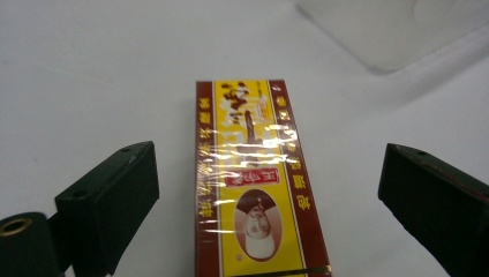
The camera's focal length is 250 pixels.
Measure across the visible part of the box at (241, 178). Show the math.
Actual span: about 5.6 cm
Edges: (196, 178), (308, 178)
Span in the image = 308 - 196 = 112 px
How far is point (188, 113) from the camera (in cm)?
18.0
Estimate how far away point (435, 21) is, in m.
0.177
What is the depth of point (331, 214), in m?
0.148
